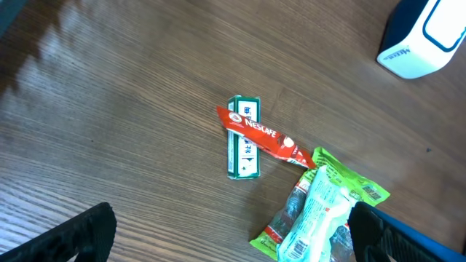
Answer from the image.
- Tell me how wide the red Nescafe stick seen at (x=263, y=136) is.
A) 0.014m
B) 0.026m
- B)
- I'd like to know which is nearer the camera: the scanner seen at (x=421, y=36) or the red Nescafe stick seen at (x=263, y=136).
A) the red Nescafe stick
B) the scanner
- A)
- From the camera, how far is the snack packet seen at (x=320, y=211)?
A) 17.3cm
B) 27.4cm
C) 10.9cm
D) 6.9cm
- B)
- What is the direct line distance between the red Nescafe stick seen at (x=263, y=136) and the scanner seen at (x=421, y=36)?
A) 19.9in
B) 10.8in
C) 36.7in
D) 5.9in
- B)
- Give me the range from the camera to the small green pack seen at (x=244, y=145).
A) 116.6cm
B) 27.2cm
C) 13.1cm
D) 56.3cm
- B)
